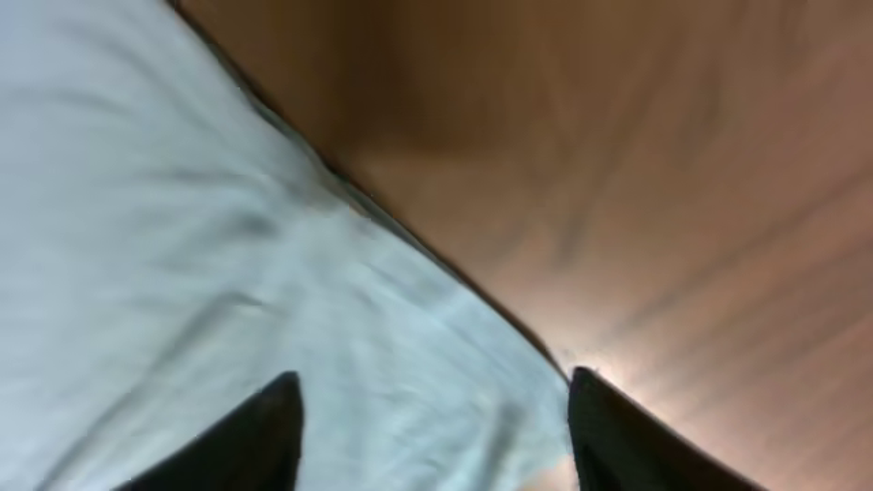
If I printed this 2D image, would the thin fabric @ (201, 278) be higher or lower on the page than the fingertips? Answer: The thin fabric @ (201, 278) is higher in the 2D image.
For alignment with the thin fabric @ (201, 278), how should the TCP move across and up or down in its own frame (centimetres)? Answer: It's 10 centimetres to the left and 2 centimetres down in the gripper's frame.
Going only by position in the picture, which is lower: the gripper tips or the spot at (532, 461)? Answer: The spot at (532, 461) is lower in the picture.
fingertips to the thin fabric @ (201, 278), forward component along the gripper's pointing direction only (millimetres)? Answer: The thin fabric @ (201, 278): 93 millimetres.
